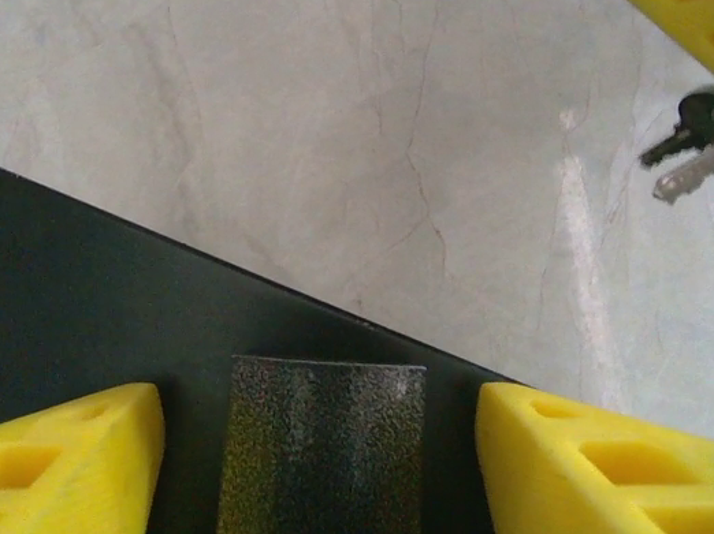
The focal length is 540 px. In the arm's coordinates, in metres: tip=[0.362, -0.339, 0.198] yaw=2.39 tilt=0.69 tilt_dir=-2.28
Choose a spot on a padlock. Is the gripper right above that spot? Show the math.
Padlock: at (323, 441)
Going straight down, the gripper lands at: (319, 413)
Gap right in the picture ≈ 0.001 m
Gap up in the picture ≈ -0.002 m
Picture right, in the arm's axes = (cos(yaw), sin(yaw)) = (cos(2.39), sin(2.39)) = (-0.731, 0.683)
Picture up, in the arm's axes = (-sin(yaw), cos(yaw)) = (-0.683, -0.731)
Move = gap right × picture right + gap up × picture up = 0.001 × (-0.731, 0.683) + (-0.002) × (-0.683, -0.731) = (0.001, 0.002) m
Target = tip + move = (0.362, -0.339) + (0.001, 0.002) = (0.363, -0.337) m
Distance to move = √(0.001² + 0.002²) = 0.002 m
Lined up (within 0.02 m)? 0.002 < 0.02, so yes
